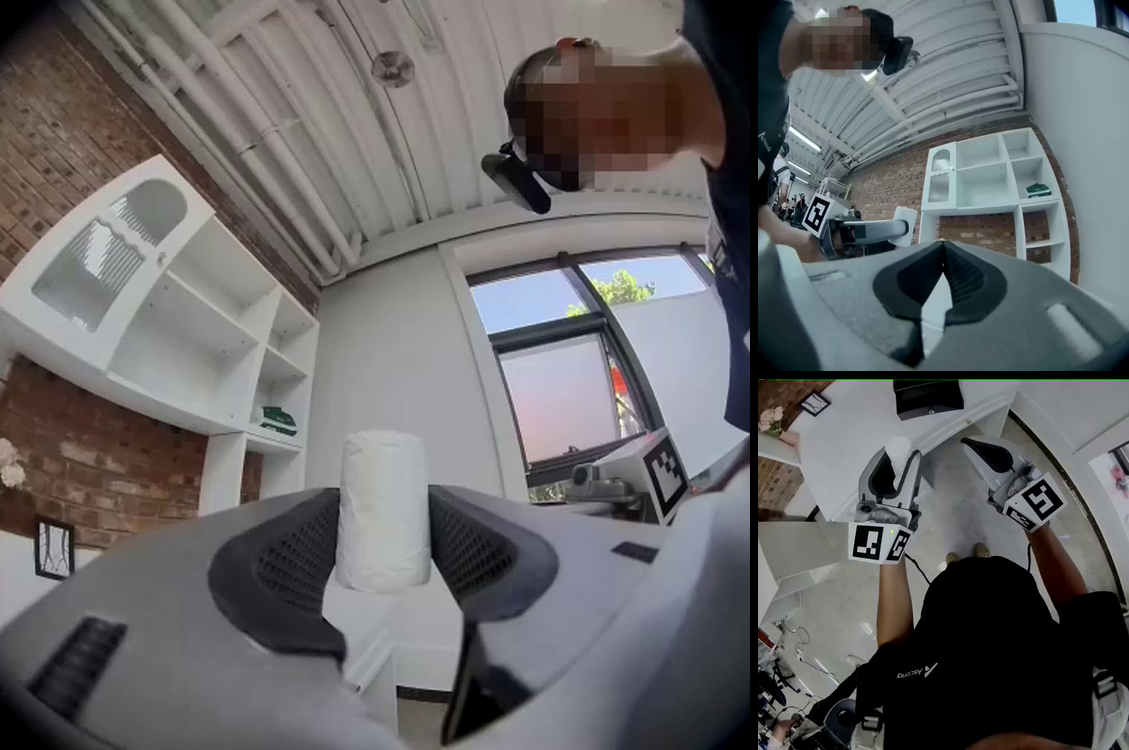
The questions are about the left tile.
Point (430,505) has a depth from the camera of 4 inches.
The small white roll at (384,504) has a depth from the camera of 4 inches.
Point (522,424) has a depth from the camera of 45 inches.
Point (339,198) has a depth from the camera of 57 inches.
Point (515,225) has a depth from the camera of 55 inches.
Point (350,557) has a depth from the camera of 3 inches.
